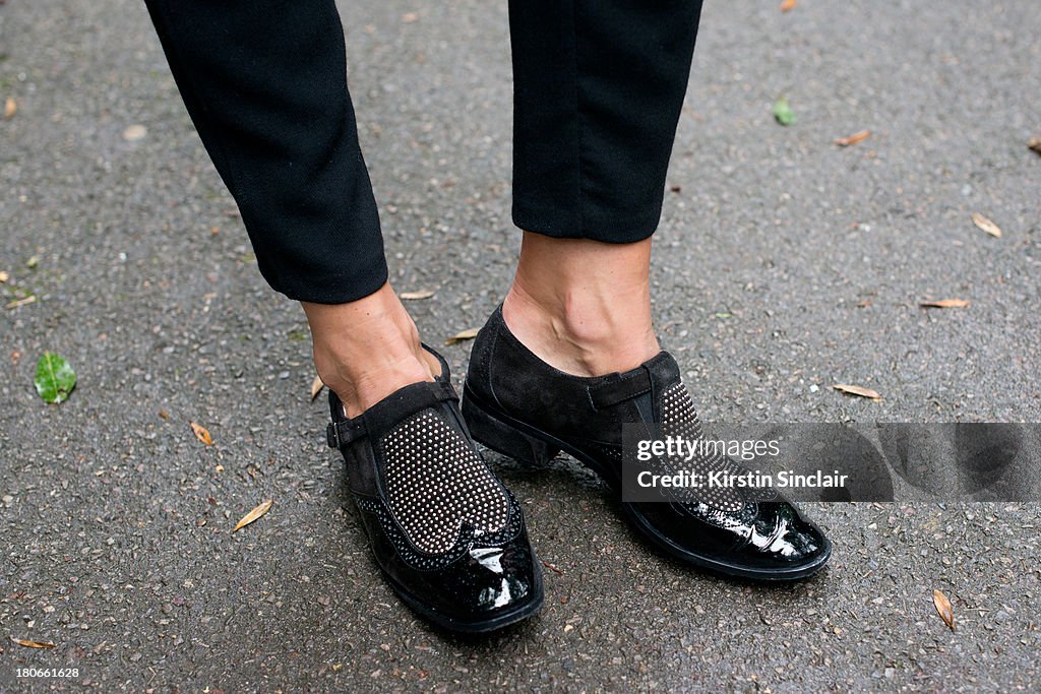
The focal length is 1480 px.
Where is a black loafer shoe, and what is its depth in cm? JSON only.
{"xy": [594, 438], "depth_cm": 81.5}
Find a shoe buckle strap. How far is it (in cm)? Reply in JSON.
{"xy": [361, 428], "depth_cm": 79.5}
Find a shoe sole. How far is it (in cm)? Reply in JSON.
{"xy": [549, 447], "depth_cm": 84.2}
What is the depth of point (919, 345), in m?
0.96
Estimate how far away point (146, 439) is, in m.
0.91
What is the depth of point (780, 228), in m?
1.08
